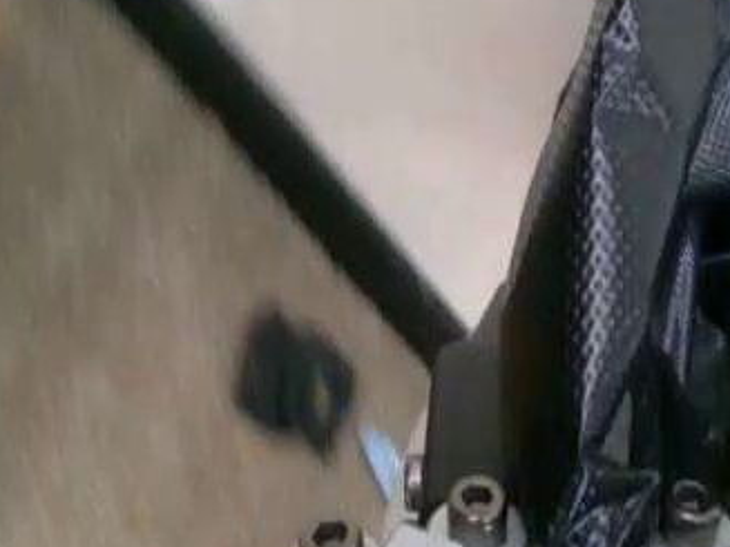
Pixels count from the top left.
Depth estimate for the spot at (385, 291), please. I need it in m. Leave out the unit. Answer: 0.546
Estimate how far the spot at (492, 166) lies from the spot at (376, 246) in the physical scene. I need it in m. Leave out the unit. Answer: 0.113
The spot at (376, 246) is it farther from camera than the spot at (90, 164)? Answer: Yes.
